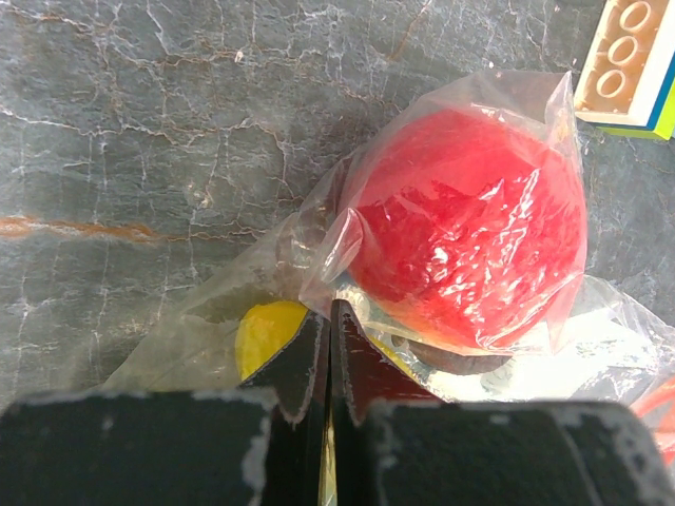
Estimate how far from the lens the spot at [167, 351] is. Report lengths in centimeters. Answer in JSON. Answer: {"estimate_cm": 16.1}
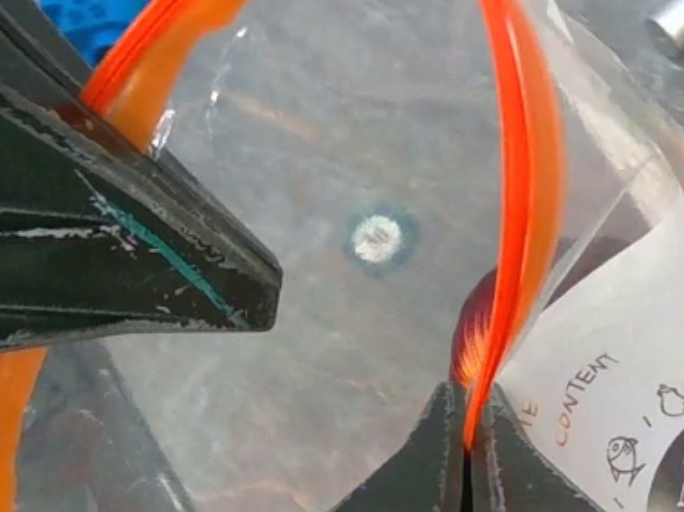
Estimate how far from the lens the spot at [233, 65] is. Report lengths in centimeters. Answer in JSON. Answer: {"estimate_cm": 51.1}
